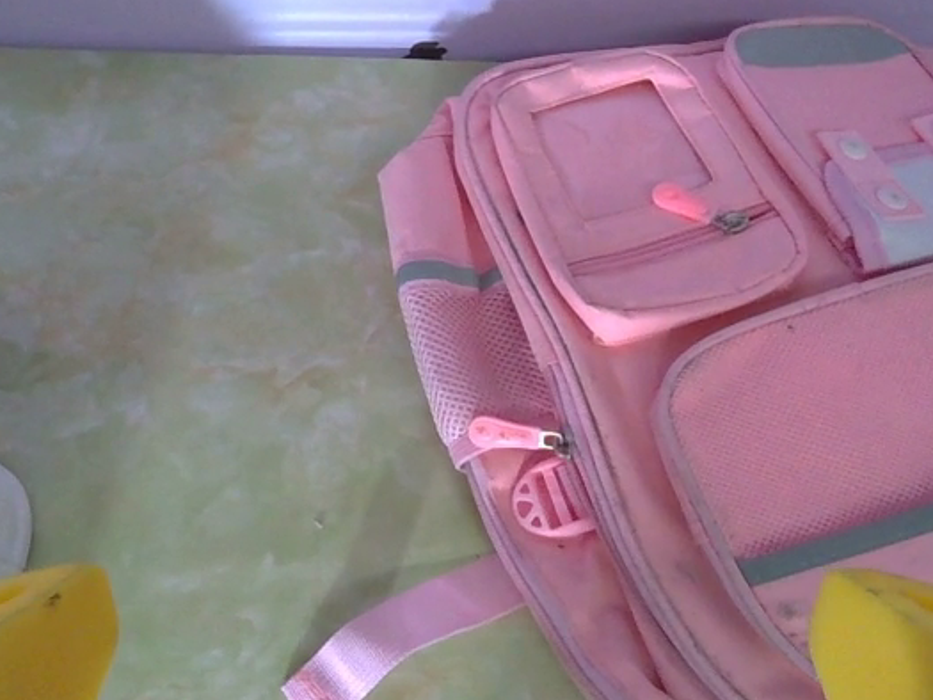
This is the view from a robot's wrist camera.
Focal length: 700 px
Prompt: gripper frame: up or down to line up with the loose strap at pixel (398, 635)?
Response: down

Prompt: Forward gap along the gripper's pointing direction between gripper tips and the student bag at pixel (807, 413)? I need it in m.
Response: about 0.157 metres

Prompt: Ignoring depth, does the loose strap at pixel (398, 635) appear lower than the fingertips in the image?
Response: yes

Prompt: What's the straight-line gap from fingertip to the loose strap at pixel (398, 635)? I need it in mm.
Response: about 201 millimetres

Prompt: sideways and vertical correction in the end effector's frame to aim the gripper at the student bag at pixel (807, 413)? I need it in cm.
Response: right by 13.4 centimetres, down by 8.5 centimetres

